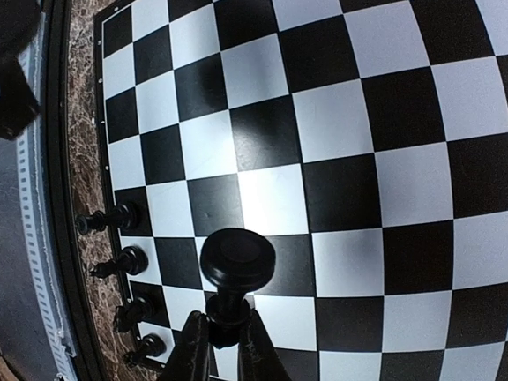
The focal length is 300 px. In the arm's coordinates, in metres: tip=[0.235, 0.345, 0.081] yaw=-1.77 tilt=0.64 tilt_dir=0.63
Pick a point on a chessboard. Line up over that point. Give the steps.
Chessboard: at (313, 103)
Where the gripper would land: (275, 274)
Error right in the picture ≈ 0.018 m
Error up in the picture ≈ 0.079 m
Picture right, in the arm's axes = (cos(yaw), sin(yaw)) = (cos(-1.77), sin(-1.77)) = (-0.198, -0.980)
Picture up, in the arm's axes = (-sin(yaw), cos(yaw)) = (0.980, -0.198)
Move = error right × picture right + error up × picture up = 0.018 × (-0.198, -0.980) + 0.079 × (0.980, -0.198) = (0.074, -0.033) m
New position = tip + move = (0.235, 0.345) + (0.074, -0.033) = (0.309, 0.312) m
Distance to move = √(0.074² + (-0.033)²) = 0.081 m
Lined up before moving (within 0.02 m)? 0.081 ≥ 0.02, so no
